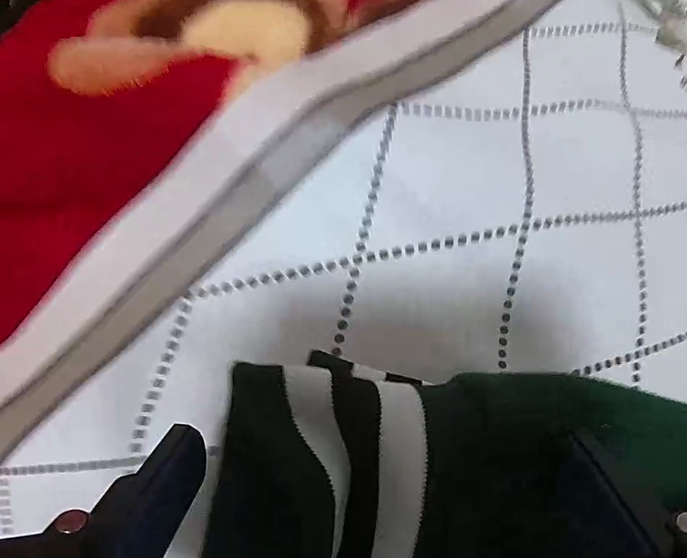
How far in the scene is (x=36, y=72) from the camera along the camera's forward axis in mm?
180

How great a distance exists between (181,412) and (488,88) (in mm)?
181

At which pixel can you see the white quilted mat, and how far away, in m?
(517, 186), 0.161 m

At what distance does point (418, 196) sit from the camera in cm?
15.9

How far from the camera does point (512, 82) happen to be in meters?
0.178

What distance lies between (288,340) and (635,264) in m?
0.138

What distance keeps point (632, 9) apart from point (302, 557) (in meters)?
0.344

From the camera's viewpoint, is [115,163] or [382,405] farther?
[115,163]

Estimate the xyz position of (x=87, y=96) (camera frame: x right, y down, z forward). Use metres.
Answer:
(-0.124, -0.088, 0.173)

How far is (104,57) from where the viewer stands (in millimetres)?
177

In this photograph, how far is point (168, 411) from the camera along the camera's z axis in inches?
5.34

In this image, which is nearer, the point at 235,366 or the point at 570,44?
the point at 235,366

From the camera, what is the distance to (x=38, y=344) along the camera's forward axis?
142mm

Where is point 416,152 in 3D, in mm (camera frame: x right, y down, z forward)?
(28, -50, 166)

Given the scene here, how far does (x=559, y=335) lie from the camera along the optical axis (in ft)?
0.465

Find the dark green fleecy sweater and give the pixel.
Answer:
[517,535]

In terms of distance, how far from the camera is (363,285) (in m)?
0.149

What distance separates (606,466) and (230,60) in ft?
0.666
